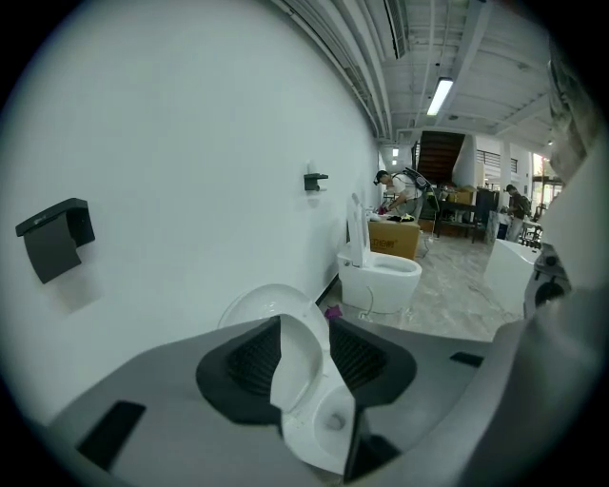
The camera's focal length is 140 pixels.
How far does the surface at (x=277, y=207) lie from the point of view of this shot? Use cm. No need to be exact. -> 77 cm
Which sits in front relative to the camera, the surface at (x=412, y=145) or the surface at (x=348, y=201)? -> the surface at (x=348, y=201)
Nearer to camera: the surface at (x=316, y=362), or the surface at (x=325, y=240)? -> the surface at (x=316, y=362)
Check whether the surface at (x=409, y=159) lies at a greater depth than the surface at (x=246, y=314). -> yes
So how far is the surface at (x=412, y=145) from the surface at (x=316, y=362)? Use cm. No need to be exact. -> 701 cm
